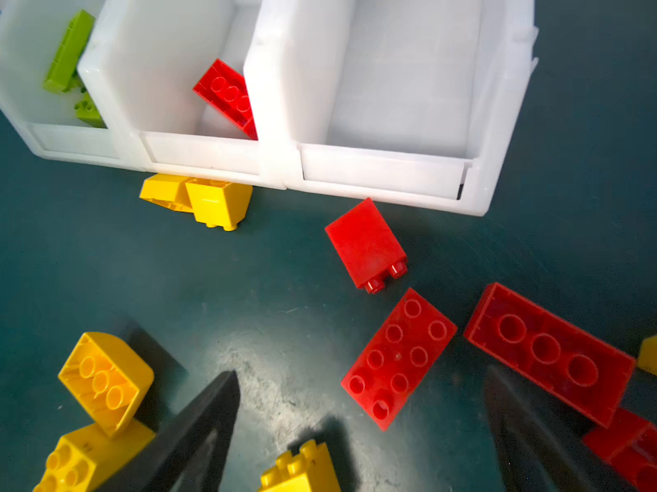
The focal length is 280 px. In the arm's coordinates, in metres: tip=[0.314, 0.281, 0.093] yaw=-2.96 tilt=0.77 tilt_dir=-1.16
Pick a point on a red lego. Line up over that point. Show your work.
Red lego: pixel (408, 344)
Spot straight below the gripper: (371, 358)
Offset right in the picture ≈ 0.020 m
Offset up in the picture ≈ 0.006 m
Picture right, in the arm's axes = (cos(yaw), sin(yaw)) = (cos(-2.96), sin(-2.96)) = (-0.984, -0.181)
Picture up, in the arm's axes = (-sin(yaw), cos(yaw)) = (0.181, -0.984)
Move = offset right × picture right + offset up × picture up = 0.020 × (-0.984, -0.181) + 0.006 × (0.181, -0.984) = (-0.019, -0.010) m
New position = tip + move = (0.314, 0.281) + (-0.019, -0.010) = (0.295, 0.271) m
Length of the move = √((-0.019)² + (-0.010)²) = 0.021 m
Lined up before moving (within 0.02 m)? 0.021 ≥ 0.02, so no
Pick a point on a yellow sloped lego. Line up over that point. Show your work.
Yellow sloped lego: pixel (107, 376)
Spot straight below the gripper: (371, 358)
Offset right in the picture ≈ -0.180 m
Offset up in the picture ≈ -0.016 m
Picture right, in the arm's axes = (cos(yaw), sin(yaw)) = (cos(-2.96), sin(-2.96)) = (-0.984, -0.181)
Picture up, in the arm's axes = (-sin(yaw), cos(yaw)) = (0.181, -0.984)
Move = offset right × picture right + offset up × picture up = -0.180 × (-0.984, -0.181) + (-0.016) × (0.181, -0.984) = (0.174, 0.048) m
New position = tip + move = (0.314, 0.281) + (0.174, 0.048) = (0.488, 0.329) m
Length of the move = √(0.174² + 0.048²) = 0.180 m
Lined up before moving (within 0.02 m)? 0.180 ≥ 0.02, so no
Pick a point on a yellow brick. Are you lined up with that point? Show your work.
Yellow brick: pixel (304, 472)
Spot straight below the gripper: (371, 358)
Offset right in the picture ≈ -0.034 m
Offset up in the picture ≈ -0.049 m
Picture right, in the arm's axes = (cos(yaw), sin(yaw)) = (cos(-2.96), sin(-2.96)) = (-0.984, -0.181)
Picture up, in the arm's axes = (-sin(yaw), cos(yaw)) = (0.181, -0.984)
Move = offset right × picture right + offset up × picture up = -0.034 × (-0.984, -0.181) + (-0.049) × (0.181, -0.984) = (0.025, 0.054) m
New position = tip + move = (0.314, 0.281) + (0.025, 0.054) = (0.339, 0.335) m
Length of the move = √(0.025² + 0.054²) = 0.060 m
Lined up (within 0.02 m)? 0.060 ≥ 0.02, so no
